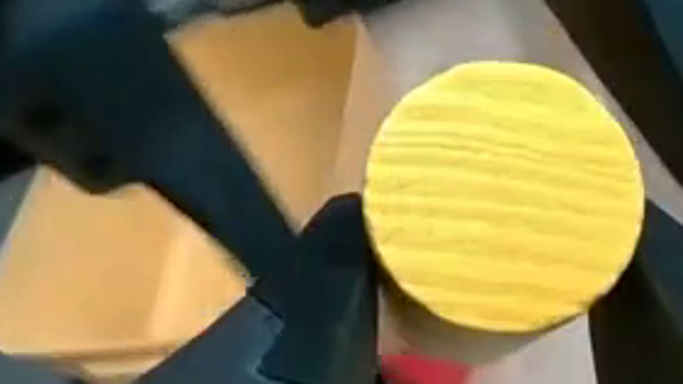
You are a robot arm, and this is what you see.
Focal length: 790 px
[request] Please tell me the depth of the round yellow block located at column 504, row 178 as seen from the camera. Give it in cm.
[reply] 8.5 cm.
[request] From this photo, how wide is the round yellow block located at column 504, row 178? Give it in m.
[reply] 0.030 m.
